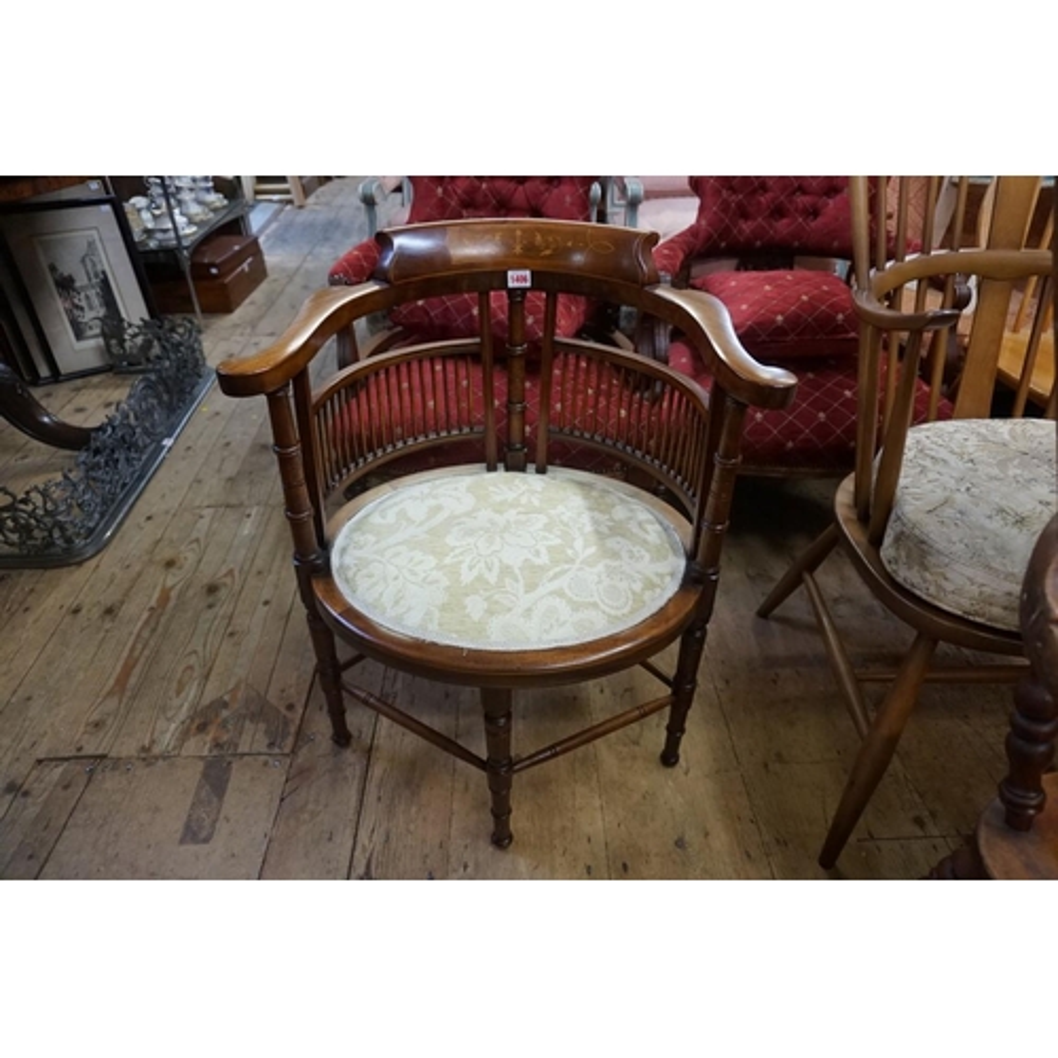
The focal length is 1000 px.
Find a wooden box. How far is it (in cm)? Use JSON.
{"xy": [212, 288], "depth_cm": 322.2}
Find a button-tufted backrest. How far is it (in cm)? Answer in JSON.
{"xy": [500, 197], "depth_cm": 213.7}
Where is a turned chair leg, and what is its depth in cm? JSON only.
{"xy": [879, 748], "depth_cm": 131.8}
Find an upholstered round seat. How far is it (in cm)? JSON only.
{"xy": [506, 557], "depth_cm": 132.8}
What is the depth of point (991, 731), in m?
1.619
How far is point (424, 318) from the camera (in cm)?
188.5
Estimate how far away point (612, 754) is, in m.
1.601
